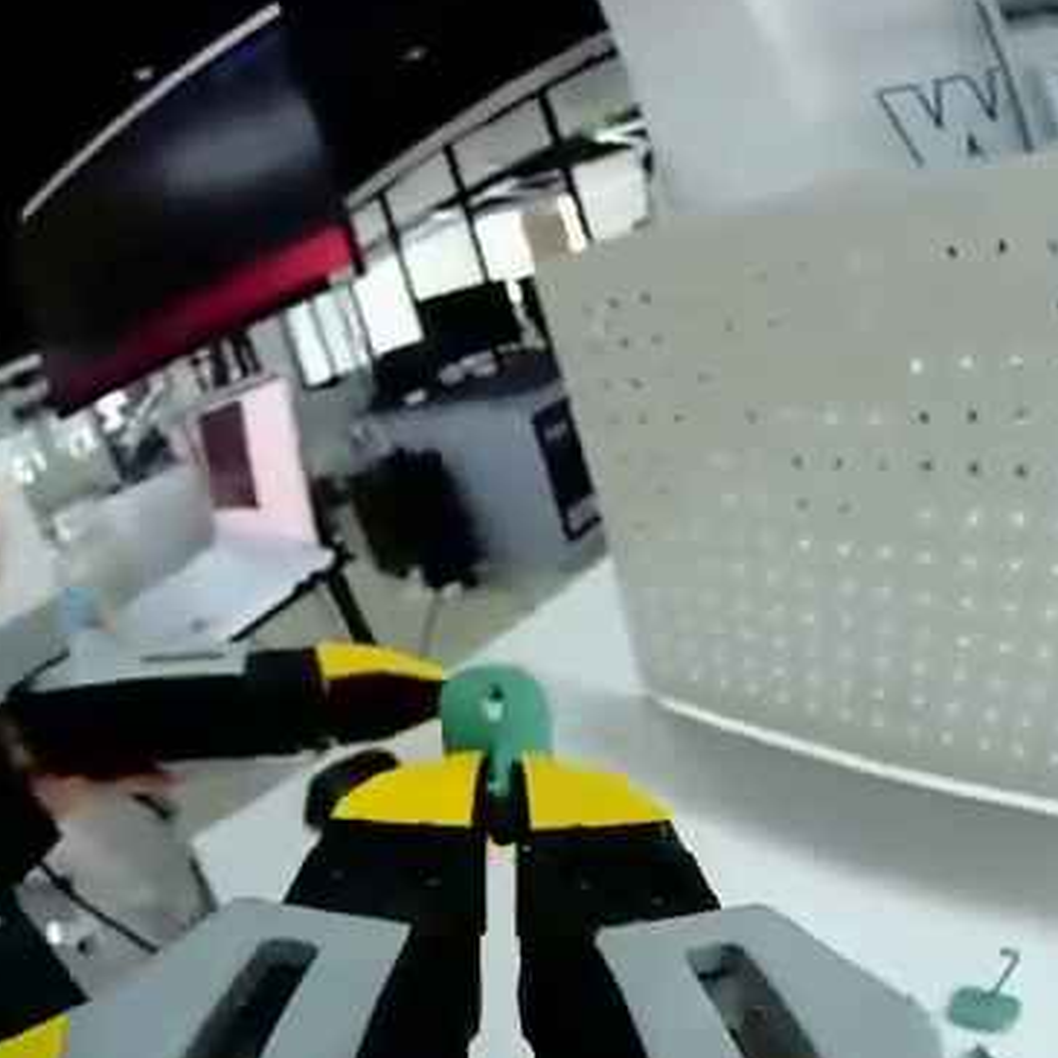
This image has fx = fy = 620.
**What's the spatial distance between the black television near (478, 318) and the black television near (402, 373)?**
477 millimetres

